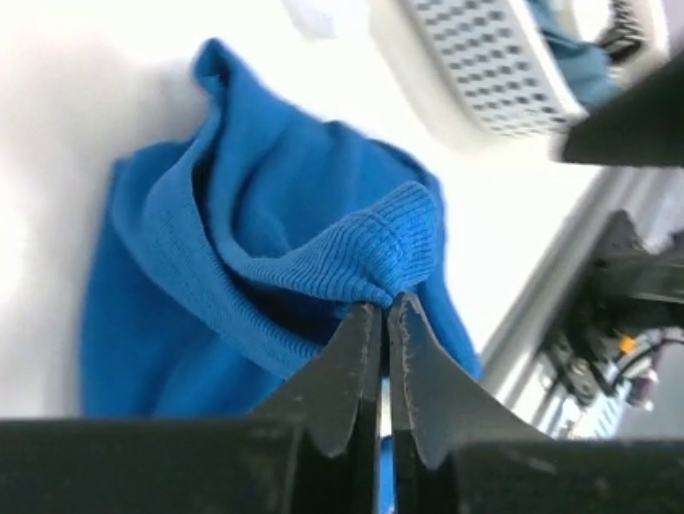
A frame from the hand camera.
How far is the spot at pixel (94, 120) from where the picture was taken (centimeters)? about 26.8cm
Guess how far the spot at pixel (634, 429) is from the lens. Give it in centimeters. about 53.8cm
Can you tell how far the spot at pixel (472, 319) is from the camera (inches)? about 16.4in
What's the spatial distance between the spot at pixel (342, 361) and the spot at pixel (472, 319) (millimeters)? about 327mm
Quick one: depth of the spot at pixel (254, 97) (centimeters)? about 28.5cm
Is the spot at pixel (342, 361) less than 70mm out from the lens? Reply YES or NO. NO
